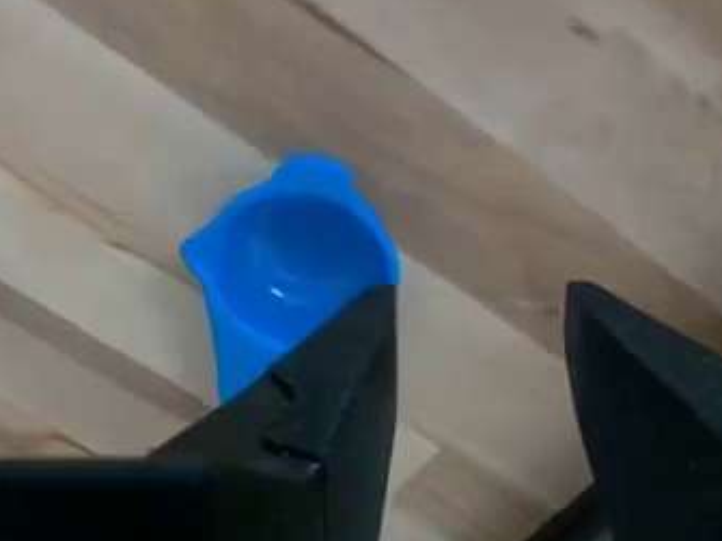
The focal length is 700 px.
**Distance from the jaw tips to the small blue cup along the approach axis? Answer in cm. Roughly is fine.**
Something like 8 cm.

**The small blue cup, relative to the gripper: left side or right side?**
The small blue cup? left.

